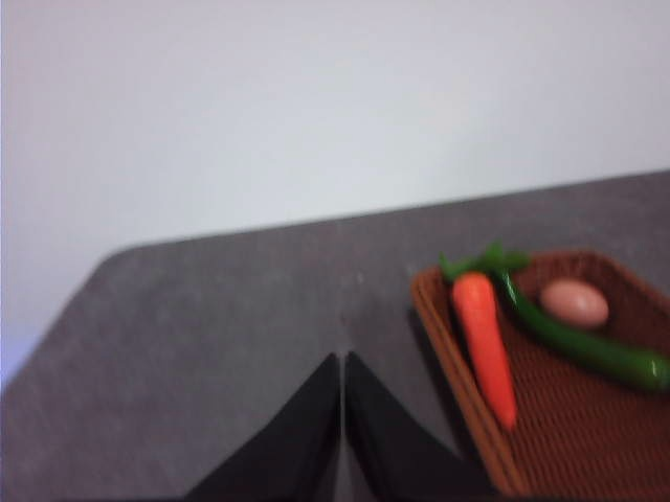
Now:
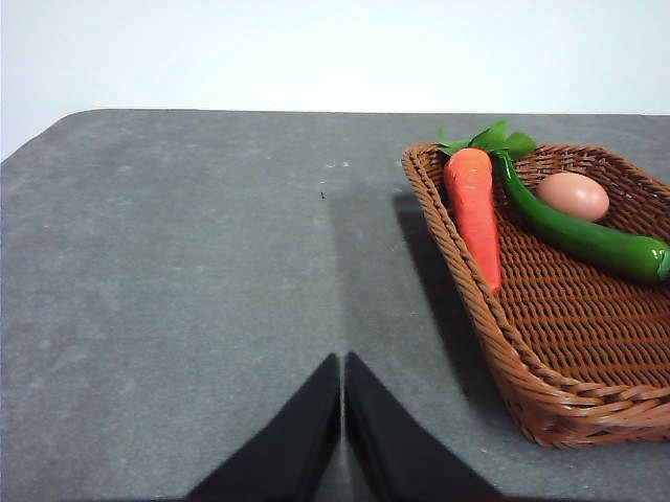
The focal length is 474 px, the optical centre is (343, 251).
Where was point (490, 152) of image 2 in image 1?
[490, 272]
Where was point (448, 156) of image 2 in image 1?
[452, 283]
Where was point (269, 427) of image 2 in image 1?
on the gripper
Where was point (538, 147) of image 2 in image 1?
[535, 259]
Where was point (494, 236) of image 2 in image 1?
[504, 368]
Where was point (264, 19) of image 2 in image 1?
[270, 151]
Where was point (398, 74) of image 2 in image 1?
[397, 177]
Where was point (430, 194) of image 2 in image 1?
[439, 333]
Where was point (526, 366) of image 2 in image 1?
out of view
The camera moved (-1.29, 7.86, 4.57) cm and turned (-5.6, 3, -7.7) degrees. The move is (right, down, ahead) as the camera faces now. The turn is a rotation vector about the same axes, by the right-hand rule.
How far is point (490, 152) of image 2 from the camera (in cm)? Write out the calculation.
Same point in image 1: (490, 272)
Lens distortion: small
Corrected for the turn = (490, 272) rotated by (5.6, -3, 7.7) degrees = (462, 243)
Disparity in y = 243 − 152 = 91 px
Pixels from centre = 243 − 251 = -8 px
Depth = (focal length × move down − pixels from centre × move ahead) / disparity = (474 × 7.86 − (-8) × 4.57) / 91 = (3725.64 − (-36.56)) / 91 = 3762.2 / 91 = 41.3 cm
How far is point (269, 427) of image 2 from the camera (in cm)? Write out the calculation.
Same point in image 1: it moves with the camera, so can't triangulate
Depth by eye ≈ 8.5 cm
